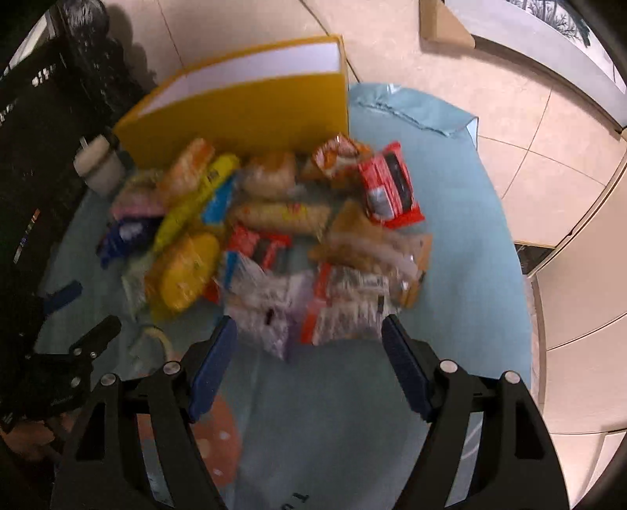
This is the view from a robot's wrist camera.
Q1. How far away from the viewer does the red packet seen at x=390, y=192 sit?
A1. Roughly 201 millimetres

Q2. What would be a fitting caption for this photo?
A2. A gripper reaches toward a pile of packaged snacks on a blue cloth-like surface.

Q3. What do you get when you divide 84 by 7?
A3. Dividing 84 by 7 gives 12.

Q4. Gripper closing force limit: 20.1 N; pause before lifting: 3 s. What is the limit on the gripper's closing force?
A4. 20.1 N

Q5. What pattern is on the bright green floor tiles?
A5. The floor tiles are beige, not green.

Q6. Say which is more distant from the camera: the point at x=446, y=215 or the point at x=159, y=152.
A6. The point at x=159, y=152

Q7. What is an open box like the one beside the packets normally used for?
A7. It is normally used for holding or storing things.

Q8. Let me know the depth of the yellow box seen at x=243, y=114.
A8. Roughly 219 millimetres

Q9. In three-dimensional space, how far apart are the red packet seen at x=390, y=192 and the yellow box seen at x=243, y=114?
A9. Roughly 173 millimetres

